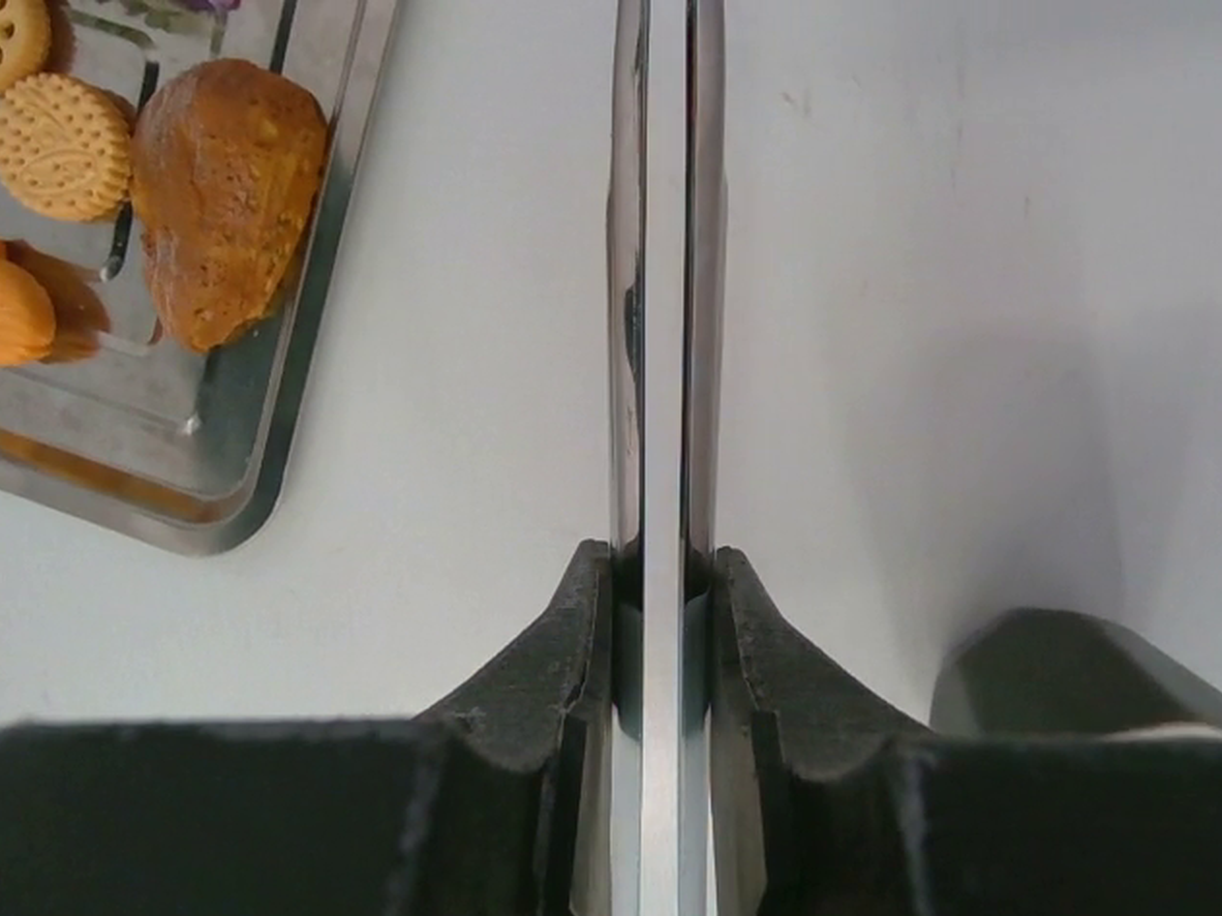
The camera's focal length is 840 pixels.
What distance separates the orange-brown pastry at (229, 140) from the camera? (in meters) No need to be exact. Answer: 0.26 meters
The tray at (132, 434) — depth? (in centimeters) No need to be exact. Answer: 31 centimeters
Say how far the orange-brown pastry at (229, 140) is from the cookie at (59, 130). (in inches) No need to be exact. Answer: 3 inches
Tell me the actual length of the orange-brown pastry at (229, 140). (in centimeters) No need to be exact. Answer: 9 centimeters
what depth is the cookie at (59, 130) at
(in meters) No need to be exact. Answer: 0.28 meters
